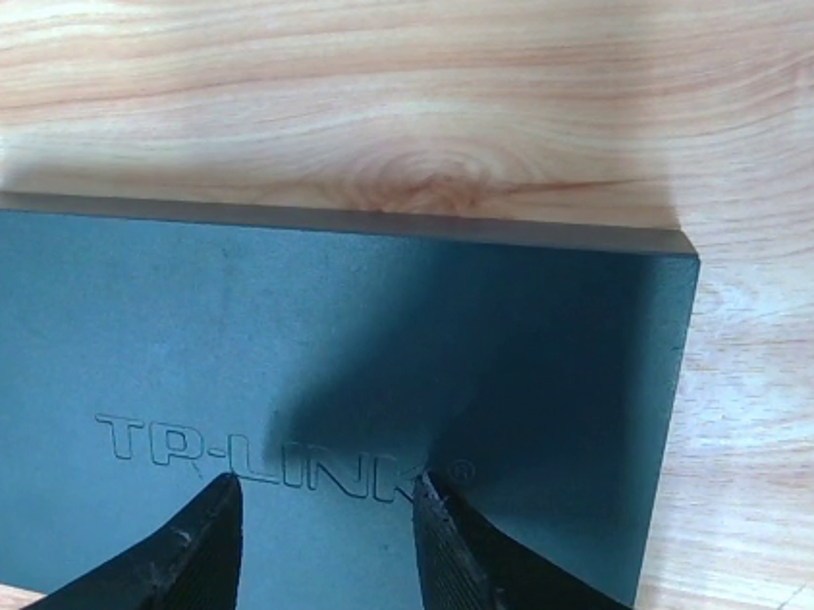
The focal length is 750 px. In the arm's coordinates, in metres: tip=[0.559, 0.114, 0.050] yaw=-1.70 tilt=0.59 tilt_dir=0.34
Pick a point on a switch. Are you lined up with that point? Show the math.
Switch: at (305, 352)
Going straight down, the gripper lands at: (336, 477)
Gap right in the image ≈ -0.006 m
Gap up in the image ≈ 0.026 m
Image right, in the arm's axes = (cos(yaw), sin(yaw)) = (cos(-1.70), sin(-1.70)) = (-0.129, -0.992)
Image up, in the arm's axes = (-sin(yaw), cos(yaw)) = (0.992, -0.129)
Move = gap right * image right + gap up * image up = -0.006 * (-0.129, -0.992) + 0.026 * (0.992, -0.129) = (0.027, 0.003) m
New position = tip + move = (0.559, 0.114) + (0.027, 0.003) = (0.586, 0.117) m
Distance to move = sqrt(0.027^2 + 0.003^2) = 0.027 m
Lined up (within 0.02 m)? 0.027 >= 0.02, so no
